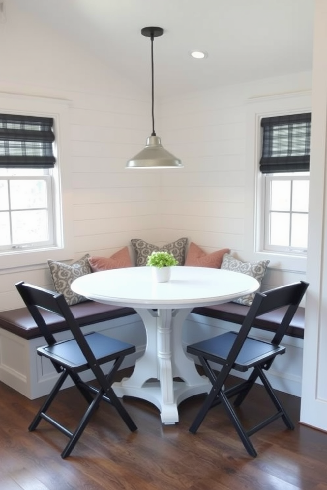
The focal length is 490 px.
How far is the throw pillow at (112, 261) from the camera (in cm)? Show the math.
Edges: (90, 266), (130, 256)
Real size ≈ 37.3 cm
Apparent size = sqrt((130 - 90)^2 + (266 - 256)^2) = 41 px
Distance from the camera = focal length * real size / apparent size = 490 * 37.3 / 41 = 445.8 cm
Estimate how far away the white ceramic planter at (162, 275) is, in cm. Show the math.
Edges: (152, 270), (171, 270)
Real size ≈ 13.0 cm
Apparent size = 171 - 152 = 19 px
Distance from the camera = focal length * real size / apparent size = 490 * 13.0 / 19 = 335.3 cm
